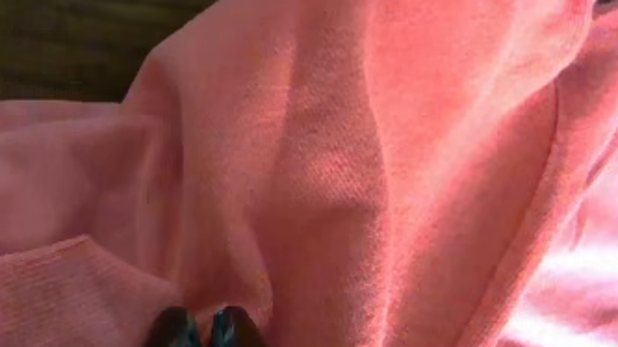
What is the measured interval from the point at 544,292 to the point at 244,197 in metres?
0.150

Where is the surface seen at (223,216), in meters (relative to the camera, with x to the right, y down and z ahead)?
(-0.018, 0.009, 0.122)

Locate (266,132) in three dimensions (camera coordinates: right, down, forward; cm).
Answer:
(-0.9, -0.8, 12.5)

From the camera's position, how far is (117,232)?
0.427ft

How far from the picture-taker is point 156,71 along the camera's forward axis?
5.08 inches

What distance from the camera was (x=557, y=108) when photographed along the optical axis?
0.196m

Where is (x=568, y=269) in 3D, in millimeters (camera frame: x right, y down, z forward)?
(90, 33, 235)

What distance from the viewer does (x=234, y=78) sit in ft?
0.410

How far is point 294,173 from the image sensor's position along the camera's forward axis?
0.125 m

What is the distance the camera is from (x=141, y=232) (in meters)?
0.130

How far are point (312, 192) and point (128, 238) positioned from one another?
42 millimetres

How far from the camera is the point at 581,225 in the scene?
9.00 inches

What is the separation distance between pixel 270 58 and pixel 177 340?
6.7cm

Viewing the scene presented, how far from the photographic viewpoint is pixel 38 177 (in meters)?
0.125

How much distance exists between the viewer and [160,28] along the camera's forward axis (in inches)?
5.68
